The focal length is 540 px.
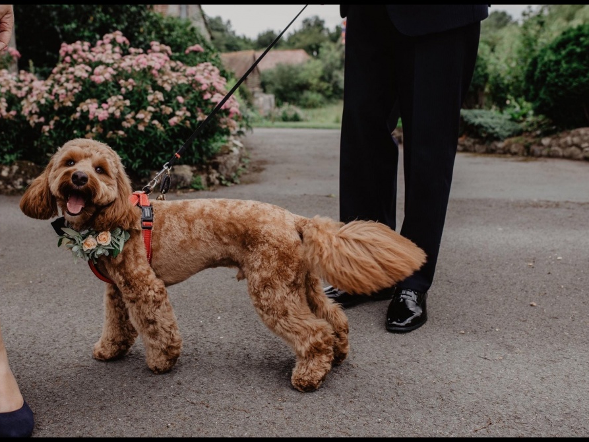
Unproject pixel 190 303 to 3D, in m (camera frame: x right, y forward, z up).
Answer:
(-0.65, 3.32, -0.51)

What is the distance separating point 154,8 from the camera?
38.6 feet

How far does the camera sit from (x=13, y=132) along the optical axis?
662cm

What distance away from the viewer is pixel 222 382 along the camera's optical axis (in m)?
2.38

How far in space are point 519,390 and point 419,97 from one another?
1.55 meters

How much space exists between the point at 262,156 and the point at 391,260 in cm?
822

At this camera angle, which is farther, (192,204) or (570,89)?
(570,89)

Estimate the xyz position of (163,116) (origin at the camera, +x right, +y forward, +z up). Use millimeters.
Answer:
(-1613, 6610, 1291)

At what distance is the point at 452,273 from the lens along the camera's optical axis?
153 inches

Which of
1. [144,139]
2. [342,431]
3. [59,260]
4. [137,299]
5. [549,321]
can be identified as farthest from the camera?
[144,139]

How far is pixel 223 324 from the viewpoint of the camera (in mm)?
3011

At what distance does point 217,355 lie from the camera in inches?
104

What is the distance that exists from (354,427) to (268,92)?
141 ft

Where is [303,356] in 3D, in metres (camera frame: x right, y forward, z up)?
(0.04, 2.34, -0.59)

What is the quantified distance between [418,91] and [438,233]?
797 mm

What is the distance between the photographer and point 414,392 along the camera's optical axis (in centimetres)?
229

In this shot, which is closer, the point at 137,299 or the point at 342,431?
the point at 342,431

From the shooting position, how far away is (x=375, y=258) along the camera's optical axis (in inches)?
86.5

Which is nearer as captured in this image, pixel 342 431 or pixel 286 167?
pixel 342 431

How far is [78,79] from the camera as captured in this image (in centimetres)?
659

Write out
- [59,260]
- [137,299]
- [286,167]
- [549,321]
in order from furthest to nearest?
[286,167]
[59,260]
[549,321]
[137,299]

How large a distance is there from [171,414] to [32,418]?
1.66 ft

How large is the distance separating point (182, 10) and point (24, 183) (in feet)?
85.3
